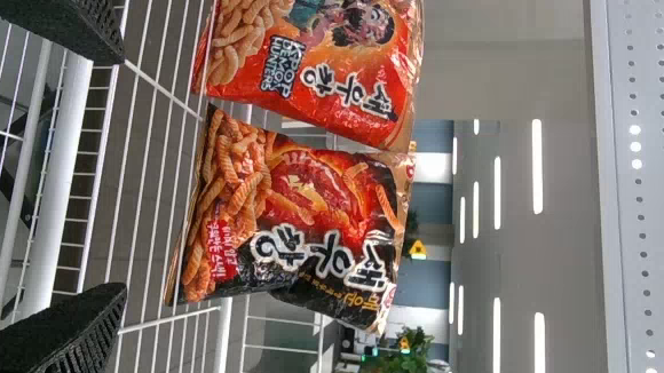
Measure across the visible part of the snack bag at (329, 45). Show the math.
Real size ≈ 19.8 cm
Endpoints: (215, 10), (418, 73)
Size in pixels = √((418 − 215)² + (73 − 10)²) = 213 px
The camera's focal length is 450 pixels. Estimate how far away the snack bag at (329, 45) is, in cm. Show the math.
Distance from the camera = focal length × real size / size in pixels = 450 × 19.8 / 213 = 41.8 cm
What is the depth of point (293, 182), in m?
0.379
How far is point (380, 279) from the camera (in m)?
0.397
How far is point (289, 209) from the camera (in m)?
0.374
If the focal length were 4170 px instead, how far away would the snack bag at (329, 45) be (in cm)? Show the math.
Distance from the camera = focal length × real size / size in pixels = 4170 × 19.8 / 213 = 387.6 cm
